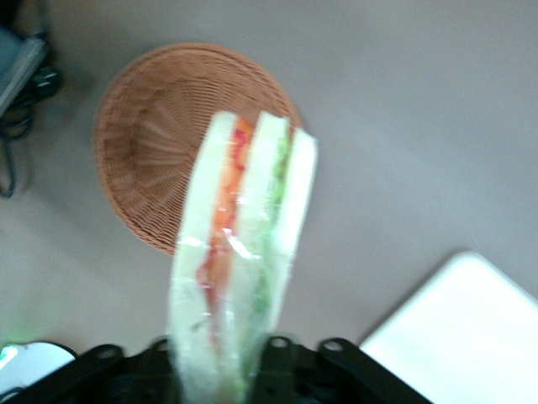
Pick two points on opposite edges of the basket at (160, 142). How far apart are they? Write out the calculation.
Actual size ≈ 27.5 cm
Edge pixels: (109, 200), (249, 60)
Apparent size = √((249 - 109)² + (200 - 60)²) = 198 px
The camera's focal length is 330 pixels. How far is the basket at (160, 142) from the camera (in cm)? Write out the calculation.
Depth = focal length × actual size / apparent size = 330 × 27.5 / 198 = 45.8 cm
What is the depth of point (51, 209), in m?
0.540
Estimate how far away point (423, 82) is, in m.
0.446
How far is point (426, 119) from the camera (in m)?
0.458
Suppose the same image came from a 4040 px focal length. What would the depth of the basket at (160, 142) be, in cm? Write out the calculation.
Depth = focal length × actual size / apparent size = 4040 × 27.5 / 198 = 561.1 cm
